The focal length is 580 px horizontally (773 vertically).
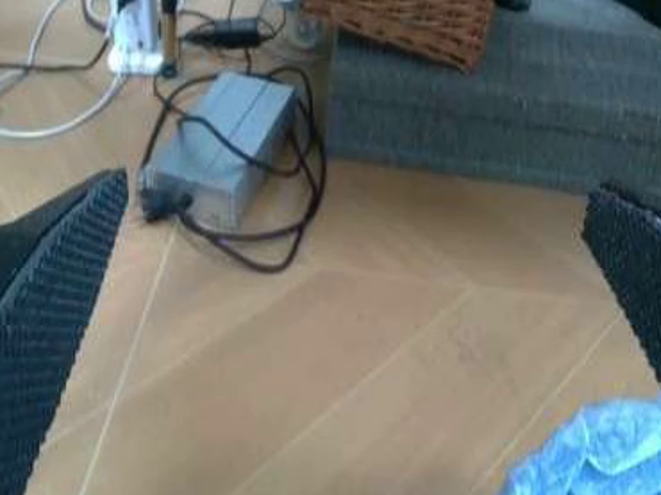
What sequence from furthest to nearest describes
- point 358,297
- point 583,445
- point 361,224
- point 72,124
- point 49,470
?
point 72,124 → point 361,224 → point 358,297 → point 49,470 → point 583,445

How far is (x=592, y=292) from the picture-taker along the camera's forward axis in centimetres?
74.3

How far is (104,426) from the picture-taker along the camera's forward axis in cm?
56.0

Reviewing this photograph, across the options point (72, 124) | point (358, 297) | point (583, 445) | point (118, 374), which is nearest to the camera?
point (583, 445)

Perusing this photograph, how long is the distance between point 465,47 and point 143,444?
0.600m

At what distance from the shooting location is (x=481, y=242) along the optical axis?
787mm

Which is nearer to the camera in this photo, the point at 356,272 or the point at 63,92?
the point at 356,272

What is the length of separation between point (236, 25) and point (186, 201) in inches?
18.35

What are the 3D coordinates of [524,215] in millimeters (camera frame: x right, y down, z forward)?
(276, -36, 835)

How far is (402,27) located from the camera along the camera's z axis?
84.7cm

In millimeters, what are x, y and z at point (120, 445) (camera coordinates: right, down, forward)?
(-199, 140, 549)

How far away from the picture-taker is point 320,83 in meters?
1.019

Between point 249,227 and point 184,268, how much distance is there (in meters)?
0.097

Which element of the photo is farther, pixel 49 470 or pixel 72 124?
pixel 72 124

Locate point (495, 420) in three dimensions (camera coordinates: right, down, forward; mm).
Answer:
(168, 131, 606)

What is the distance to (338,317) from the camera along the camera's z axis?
0.678 metres

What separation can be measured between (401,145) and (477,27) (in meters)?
0.170

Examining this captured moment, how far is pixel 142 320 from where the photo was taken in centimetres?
64.8

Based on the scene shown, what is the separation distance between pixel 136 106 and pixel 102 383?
459 millimetres

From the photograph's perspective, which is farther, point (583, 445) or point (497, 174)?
point (497, 174)

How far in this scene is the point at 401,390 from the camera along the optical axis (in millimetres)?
622

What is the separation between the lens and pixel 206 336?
0.642 meters

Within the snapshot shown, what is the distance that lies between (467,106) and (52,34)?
80.2 centimetres
